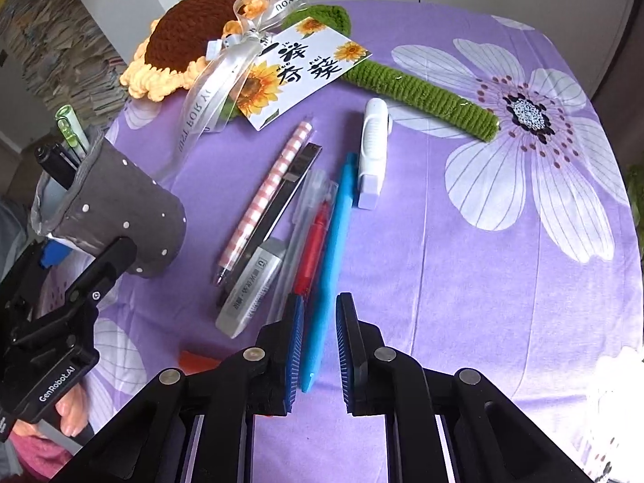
With the gripper camera view in mind, would the white correction tape be narrower than 4 cm?
Answer: Yep.
In this photo, which way must the eraser travel vertically to reach the white correction tape: up or down?
Answer: Up.
For the white correction tape, the stationary target, which direction must the crochet sunflower be moved horizontally in the image?
Answer: Right.
